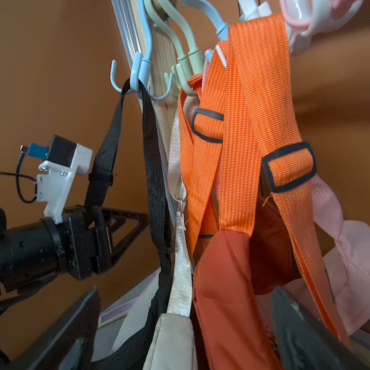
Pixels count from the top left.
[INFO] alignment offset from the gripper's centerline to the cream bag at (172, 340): Left by 0.019 metres, then down by 0.194 metres.
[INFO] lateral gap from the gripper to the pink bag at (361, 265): Right by 0.205 metres.
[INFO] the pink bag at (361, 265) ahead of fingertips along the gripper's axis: 0.116 metres.
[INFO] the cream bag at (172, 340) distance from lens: 0.259 metres.
